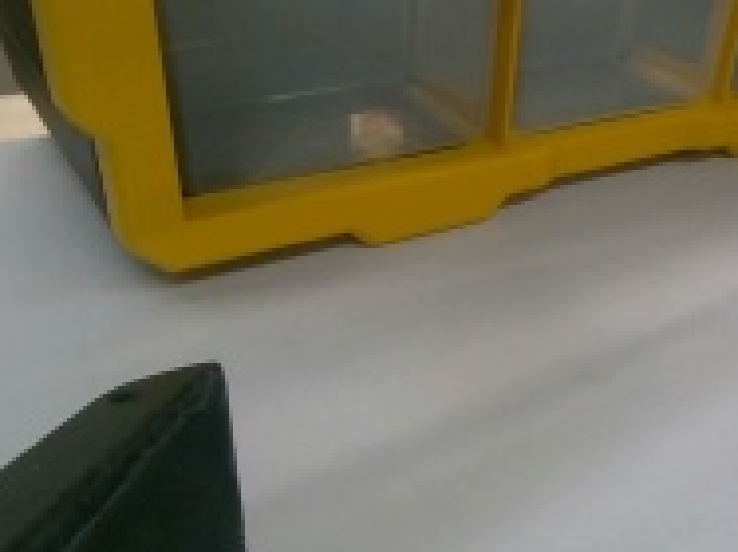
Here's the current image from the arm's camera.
The estimated distance from the surface at 73,341 to the surface at 84,163 is 6.7 centimetres.
Between the surface at 376,388 and the surface at 84,163, the lens is nearest to the surface at 376,388.
The direct distance between the surface at 649,467 and the surface at 495,41 works out to 16.5 centimetres.
The scene depth at the surface at 384,128 is 30.2 centimetres.
The camera is separated from the surface at 649,467 by 21.0 centimetres.
The vector from the surface at 475,325 to the surface at 384,128 has a length of 8.2 centimetres.
